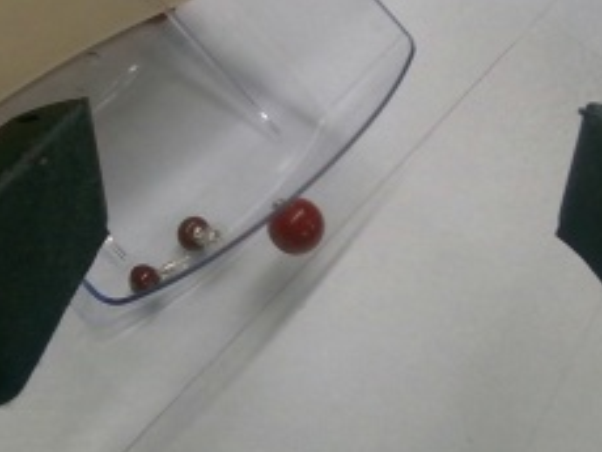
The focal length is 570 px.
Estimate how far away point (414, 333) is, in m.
0.19
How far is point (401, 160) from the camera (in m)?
0.23
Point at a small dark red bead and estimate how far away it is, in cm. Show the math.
Position in the image: (297, 226)
Edge pixels: (279, 247), (316, 210)
Apparent span = sqrt((316 - 279)**2 + (247 - 210)**2) = 52 px
True span ~ 1.5 cm
Distance from the camera = focal length * true span / apparent span = 570 * 1.5 / 52 = 16.4 cm
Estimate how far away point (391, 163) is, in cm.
22.5
